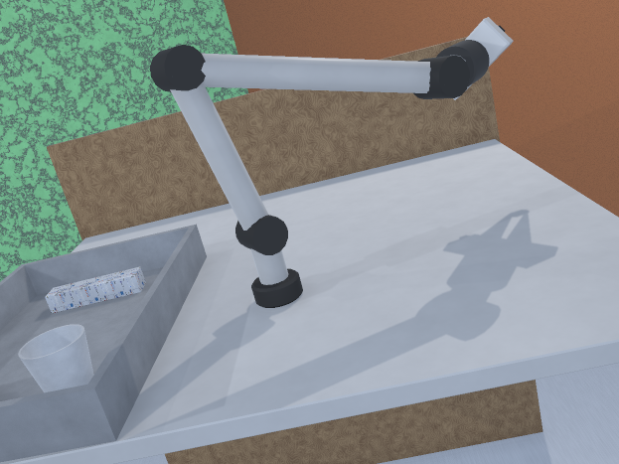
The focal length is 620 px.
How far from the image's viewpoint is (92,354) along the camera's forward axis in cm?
97.6

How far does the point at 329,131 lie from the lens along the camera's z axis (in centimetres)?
162.3

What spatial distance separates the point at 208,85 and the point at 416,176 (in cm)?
73.3

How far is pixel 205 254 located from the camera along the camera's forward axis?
129.2cm

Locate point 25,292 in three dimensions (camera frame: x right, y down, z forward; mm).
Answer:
(-600, 128, 1287)

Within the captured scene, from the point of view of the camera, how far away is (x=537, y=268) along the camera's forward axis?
894 millimetres

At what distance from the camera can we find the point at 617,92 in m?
2.499

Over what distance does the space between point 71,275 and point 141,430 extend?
0.661m

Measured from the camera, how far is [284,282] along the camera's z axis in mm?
977

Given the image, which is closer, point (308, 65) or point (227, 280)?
point (308, 65)

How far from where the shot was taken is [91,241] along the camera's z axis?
1657 millimetres

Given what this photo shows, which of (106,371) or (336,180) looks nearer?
(106,371)

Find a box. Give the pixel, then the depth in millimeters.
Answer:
[95,290], 1184 millimeters

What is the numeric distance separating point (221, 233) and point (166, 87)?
1.967 feet

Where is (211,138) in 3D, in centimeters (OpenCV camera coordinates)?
(-14.2, -13.5, 88.9)

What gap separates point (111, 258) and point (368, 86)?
68.9cm

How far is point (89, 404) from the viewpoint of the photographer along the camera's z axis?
72.0cm

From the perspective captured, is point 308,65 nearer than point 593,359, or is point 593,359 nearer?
point 593,359
